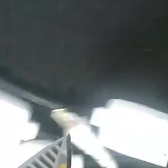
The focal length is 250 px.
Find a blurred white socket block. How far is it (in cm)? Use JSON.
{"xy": [138, 133], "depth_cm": 15.1}
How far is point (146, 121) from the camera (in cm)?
14.8
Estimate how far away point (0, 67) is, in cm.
13.6
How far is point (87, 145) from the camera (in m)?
0.16
